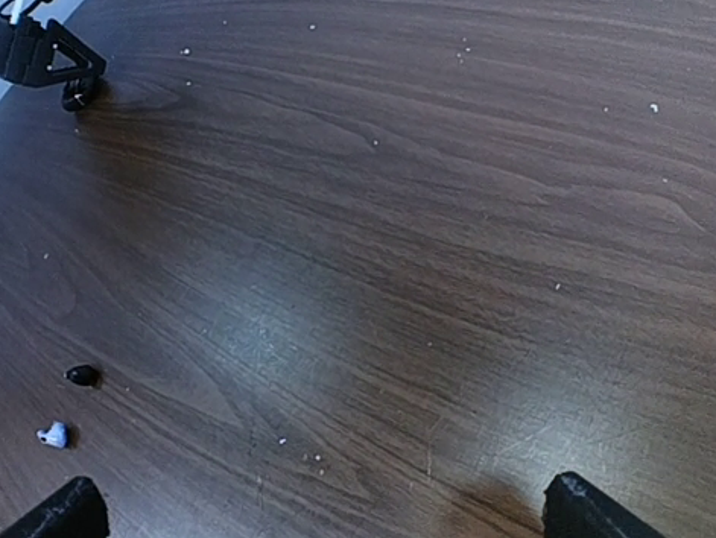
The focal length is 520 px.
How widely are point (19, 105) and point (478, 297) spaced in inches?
24.55

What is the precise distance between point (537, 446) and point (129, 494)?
0.23 metres

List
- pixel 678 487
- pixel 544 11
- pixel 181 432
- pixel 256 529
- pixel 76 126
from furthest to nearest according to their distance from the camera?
pixel 76 126 → pixel 544 11 → pixel 181 432 → pixel 256 529 → pixel 678 487

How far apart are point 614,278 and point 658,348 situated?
4.3cm

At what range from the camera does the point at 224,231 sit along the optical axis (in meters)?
0.33

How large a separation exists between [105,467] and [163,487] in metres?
0.05

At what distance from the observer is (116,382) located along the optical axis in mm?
309

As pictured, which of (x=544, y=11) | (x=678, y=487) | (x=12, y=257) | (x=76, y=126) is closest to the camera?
(x=678, y=487)

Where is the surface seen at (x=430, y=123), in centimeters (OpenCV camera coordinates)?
(4.8, -9.2, 32.0)

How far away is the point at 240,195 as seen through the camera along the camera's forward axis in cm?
34.4

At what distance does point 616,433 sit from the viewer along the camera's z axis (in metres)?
0.21

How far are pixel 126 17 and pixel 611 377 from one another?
63.8 cm

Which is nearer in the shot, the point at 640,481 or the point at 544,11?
the point at 640,481

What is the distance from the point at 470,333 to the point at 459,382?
1.00 inches

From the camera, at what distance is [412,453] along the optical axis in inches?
9.37

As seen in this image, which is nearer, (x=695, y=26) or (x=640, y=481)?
(x=640, y=481)

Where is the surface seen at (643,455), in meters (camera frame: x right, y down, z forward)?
(0.132, 0.086, 0.203)

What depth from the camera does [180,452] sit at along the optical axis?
0.27 m

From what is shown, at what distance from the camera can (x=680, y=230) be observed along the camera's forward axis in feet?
0.79

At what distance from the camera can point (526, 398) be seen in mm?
232

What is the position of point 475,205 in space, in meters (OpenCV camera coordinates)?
(0.066, -0.035, 0.285)

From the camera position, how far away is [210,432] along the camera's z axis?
0.27 meters

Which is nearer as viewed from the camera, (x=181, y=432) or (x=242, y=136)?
(x=181, y=432)
